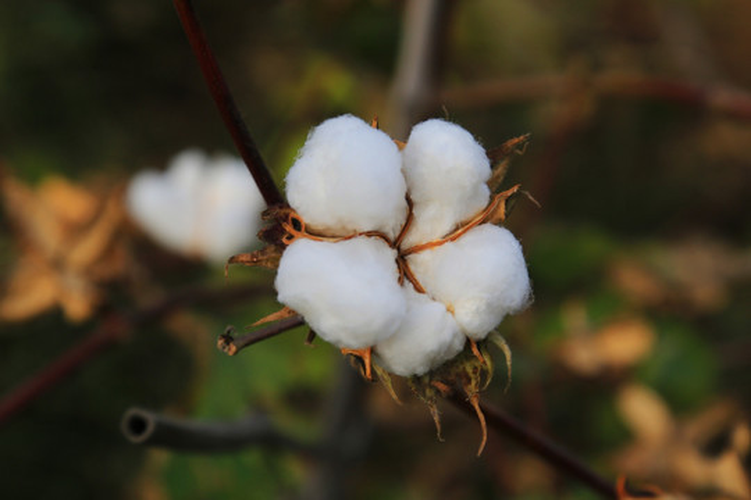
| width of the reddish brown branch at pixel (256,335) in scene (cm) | 0.3 |
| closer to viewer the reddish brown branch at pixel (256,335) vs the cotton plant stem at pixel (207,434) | reddish brown branch |
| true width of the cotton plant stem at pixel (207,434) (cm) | 1.1 |
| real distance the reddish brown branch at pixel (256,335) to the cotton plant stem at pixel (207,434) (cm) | 11.2 |
